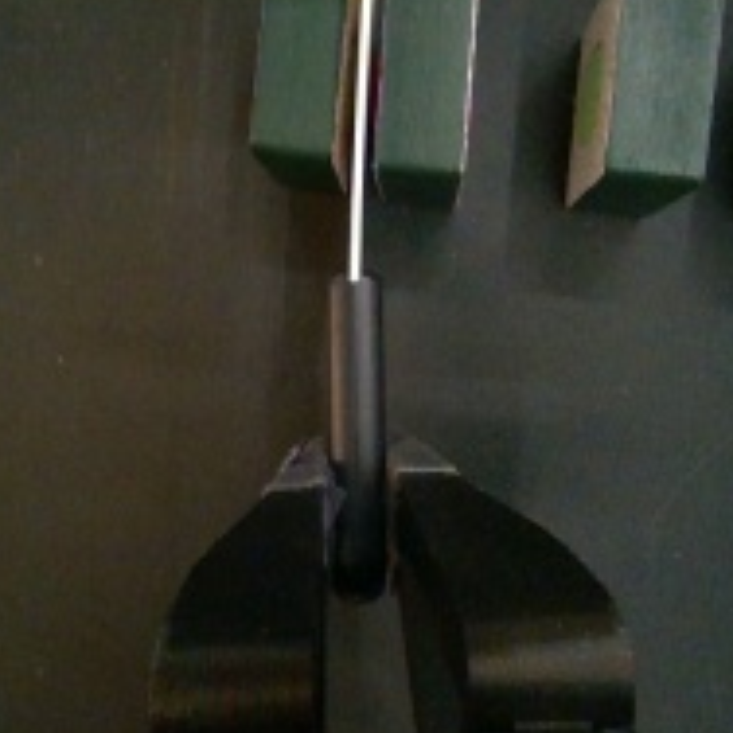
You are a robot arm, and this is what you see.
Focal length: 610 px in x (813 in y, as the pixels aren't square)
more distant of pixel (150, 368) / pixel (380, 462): pixel (150, 368)
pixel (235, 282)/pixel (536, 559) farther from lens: pixel (235, 282)
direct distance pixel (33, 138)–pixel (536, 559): 200 millimetres
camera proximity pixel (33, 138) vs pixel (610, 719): pixel (610, 719)
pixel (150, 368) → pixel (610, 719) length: 169 millimetres
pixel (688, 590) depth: 193 millimetres
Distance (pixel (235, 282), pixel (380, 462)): 98 millimetres
